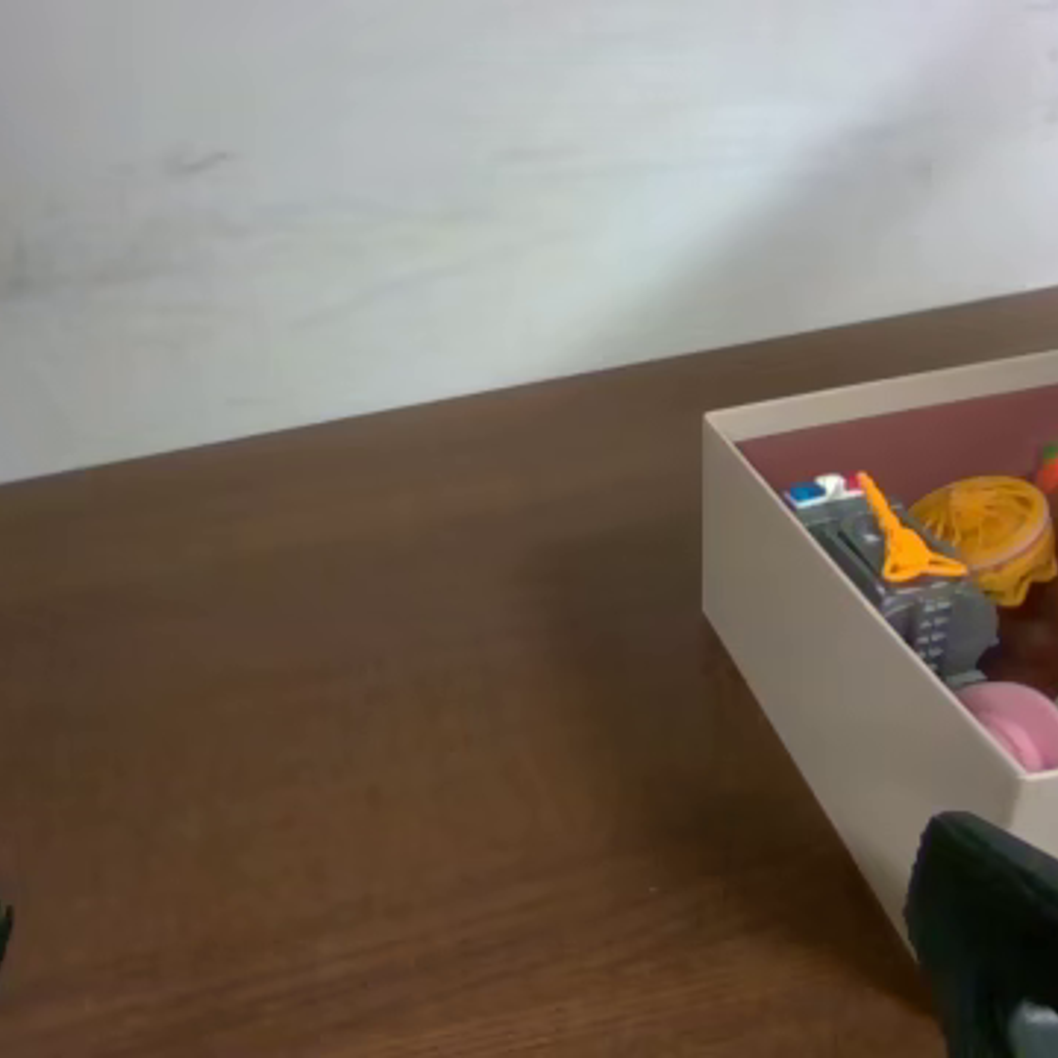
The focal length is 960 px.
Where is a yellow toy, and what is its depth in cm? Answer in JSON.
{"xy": [985, 512], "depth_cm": 33.2}
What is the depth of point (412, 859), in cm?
31.4
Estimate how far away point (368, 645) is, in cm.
41.6
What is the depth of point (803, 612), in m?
0.297
